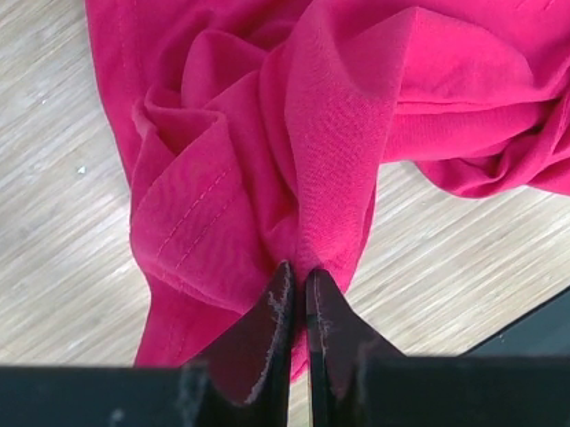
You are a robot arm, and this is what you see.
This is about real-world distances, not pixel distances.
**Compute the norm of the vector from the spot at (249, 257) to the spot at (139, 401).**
Around 0.13 meters, point to point.

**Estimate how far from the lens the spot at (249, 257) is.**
Maybe 0.16 meters.

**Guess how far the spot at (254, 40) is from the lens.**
Looks like 0.24 meters.

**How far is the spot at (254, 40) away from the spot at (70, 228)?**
Roughly 0.14 meters in a straight line.

